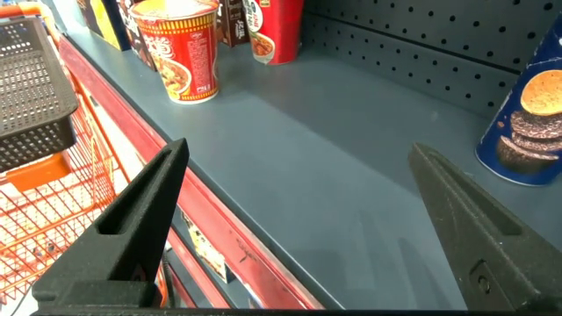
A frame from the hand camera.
From the viewpoint of this photo, the surface at (443, 134) is 33.1 cm away.
The depth gap between the surface at (426, 285) and the farther surface at (306, 60) is 25.6 cm.
The surface at (426, 285) and the surface at (472, 108) sit about 23.9 cm from each other.
The camera sees the surface at (472, 108) at a depth of 34.5 cm.
The surface at (464, 73) has a depth from the camera of 33.4 cm.
The surface at (363, 145) and the surface at (464, 73) are 14.9 cm apart.
